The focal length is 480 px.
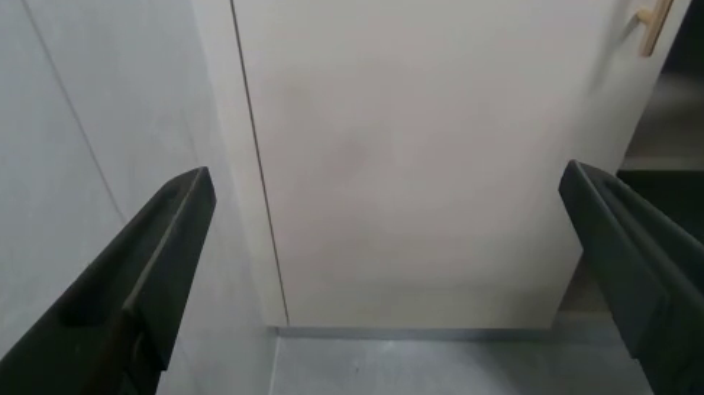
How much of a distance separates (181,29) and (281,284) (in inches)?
14.80

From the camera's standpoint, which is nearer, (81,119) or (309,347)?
(81,119)

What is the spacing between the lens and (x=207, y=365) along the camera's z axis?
0.439 m

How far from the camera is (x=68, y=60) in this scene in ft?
0.696

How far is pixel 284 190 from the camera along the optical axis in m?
0.540

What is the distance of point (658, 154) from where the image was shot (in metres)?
0.534

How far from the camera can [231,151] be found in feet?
1.633

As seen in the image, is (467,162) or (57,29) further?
(467,162)

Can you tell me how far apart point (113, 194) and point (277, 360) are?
0.585 metres

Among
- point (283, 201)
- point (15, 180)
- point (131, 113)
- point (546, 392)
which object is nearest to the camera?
point (15, 180)

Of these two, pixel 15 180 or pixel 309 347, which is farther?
pixel 309 347

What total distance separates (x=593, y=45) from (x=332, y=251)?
36.6 cm

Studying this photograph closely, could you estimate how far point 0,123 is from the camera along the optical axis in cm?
17.5

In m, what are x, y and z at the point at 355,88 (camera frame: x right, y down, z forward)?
(0.003, -0.106, 0.459)

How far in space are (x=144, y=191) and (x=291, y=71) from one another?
0.204 meters

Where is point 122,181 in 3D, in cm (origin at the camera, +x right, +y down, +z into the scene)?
(-12.8, -0.9, 26.2)

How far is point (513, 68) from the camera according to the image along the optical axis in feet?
1.462

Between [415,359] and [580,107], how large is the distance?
0.491 m

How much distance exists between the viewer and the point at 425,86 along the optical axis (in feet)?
1.497

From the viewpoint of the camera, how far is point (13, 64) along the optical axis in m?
0.181

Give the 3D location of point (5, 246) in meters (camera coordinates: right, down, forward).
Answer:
(-0.134, 0.019, 0.181)

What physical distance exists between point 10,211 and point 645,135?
61.4 cm

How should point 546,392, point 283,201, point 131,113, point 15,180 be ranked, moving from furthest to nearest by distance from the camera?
point 546,392, point 283,201, point 131,113, point 15,180
